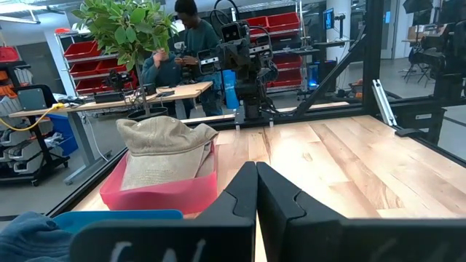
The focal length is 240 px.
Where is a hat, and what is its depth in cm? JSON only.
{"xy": [169, 146], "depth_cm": 43.1}
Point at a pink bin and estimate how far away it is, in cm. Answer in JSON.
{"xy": [186, 196], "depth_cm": 38.3}
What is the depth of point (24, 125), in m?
2.52
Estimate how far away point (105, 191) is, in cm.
38.3
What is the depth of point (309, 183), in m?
0.44
